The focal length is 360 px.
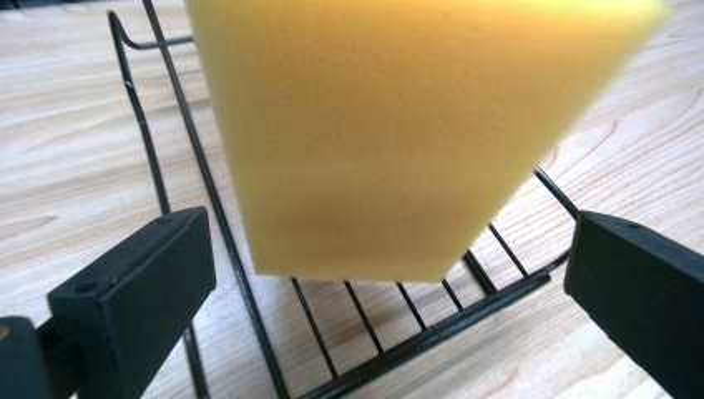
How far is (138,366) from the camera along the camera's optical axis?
0.062 metres

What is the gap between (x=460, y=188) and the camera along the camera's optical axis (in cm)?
8.5

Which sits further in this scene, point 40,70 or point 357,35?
point 40,70

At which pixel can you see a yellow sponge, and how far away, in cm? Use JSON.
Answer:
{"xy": [391, 132], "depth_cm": 7.0}

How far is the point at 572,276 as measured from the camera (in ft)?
0.285

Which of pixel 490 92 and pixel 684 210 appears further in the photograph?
pixel 684 210

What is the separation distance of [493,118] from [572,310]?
157 mm

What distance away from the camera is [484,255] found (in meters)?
0.188

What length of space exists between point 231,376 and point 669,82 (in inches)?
15.29

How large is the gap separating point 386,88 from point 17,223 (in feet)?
0.637

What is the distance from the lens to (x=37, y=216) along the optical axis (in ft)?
0.553

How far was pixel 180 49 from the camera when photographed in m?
0.243

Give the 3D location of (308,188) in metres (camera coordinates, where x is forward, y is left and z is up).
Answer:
(0.085, 0.010, 0.003)

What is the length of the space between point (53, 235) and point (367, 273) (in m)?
0.149

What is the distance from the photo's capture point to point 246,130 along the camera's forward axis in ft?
0.228

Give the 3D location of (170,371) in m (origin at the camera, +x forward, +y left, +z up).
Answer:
(0.143, 0.073, -0.068)

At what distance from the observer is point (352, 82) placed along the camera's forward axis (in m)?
0.060

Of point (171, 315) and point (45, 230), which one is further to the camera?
point (45, 230)
